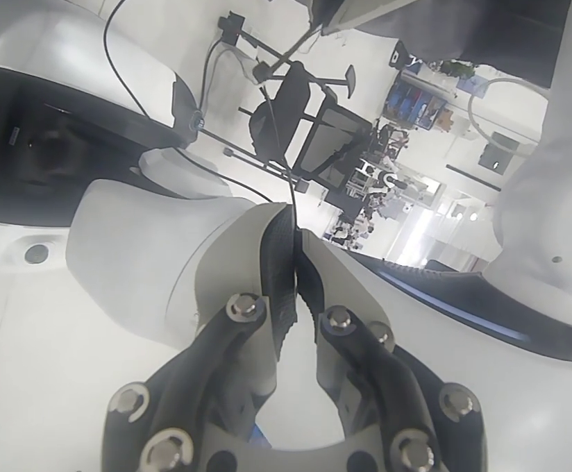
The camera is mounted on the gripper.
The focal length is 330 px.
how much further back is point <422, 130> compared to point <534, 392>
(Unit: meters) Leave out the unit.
4.06
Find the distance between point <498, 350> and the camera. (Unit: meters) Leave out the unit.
0.24
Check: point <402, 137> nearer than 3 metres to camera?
no
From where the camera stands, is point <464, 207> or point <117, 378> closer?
point <117, 378>
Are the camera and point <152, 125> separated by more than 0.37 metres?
yes
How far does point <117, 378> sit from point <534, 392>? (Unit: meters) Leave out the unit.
2.32
